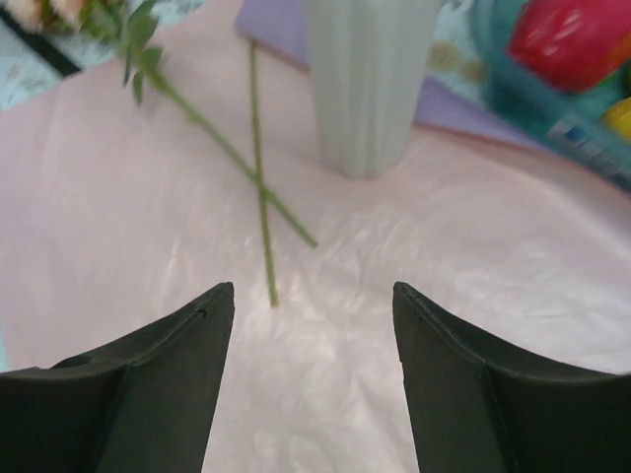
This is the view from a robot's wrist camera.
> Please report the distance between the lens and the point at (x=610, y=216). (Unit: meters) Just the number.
0.322
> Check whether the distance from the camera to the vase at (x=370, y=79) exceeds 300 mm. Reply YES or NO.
NO
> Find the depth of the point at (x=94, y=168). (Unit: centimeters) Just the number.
39.0
